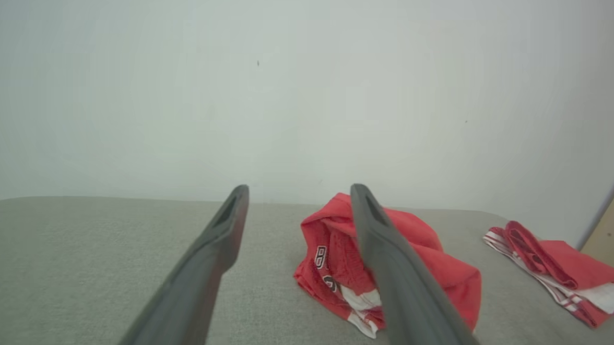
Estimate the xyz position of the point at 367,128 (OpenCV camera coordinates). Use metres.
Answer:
(0.152, -0.110, 0.644)

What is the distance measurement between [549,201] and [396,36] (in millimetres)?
870

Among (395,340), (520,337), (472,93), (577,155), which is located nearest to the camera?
(395,340)

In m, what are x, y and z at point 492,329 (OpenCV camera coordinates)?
(0.208, 0.175, 0.271)

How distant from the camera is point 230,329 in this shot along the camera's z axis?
0.22 meters

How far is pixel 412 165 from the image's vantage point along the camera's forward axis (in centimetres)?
71.4

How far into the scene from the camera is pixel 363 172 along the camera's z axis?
682 mm

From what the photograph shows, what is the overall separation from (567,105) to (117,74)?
122.8 centimetres

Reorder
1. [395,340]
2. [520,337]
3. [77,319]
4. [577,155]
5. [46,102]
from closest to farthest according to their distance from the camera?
[395,340] < [77,319] < [520,337] < [46,102] < [577,155]

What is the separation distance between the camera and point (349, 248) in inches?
9.46

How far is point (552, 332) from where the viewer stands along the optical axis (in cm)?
28.1

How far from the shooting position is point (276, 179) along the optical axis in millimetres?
628

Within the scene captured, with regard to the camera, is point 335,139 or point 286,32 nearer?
point 286,32

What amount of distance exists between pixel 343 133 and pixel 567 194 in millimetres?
951

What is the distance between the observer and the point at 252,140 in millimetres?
581

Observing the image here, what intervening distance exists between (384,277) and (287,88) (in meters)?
0.54

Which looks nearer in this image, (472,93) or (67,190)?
(67,190)

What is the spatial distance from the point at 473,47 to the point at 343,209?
2.161ft

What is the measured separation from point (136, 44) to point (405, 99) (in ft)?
1.97

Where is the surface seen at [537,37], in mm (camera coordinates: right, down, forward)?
(621, -365, 684)

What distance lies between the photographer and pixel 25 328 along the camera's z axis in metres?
0.18

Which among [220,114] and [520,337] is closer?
[520,337]

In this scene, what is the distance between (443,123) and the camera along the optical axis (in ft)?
2.28
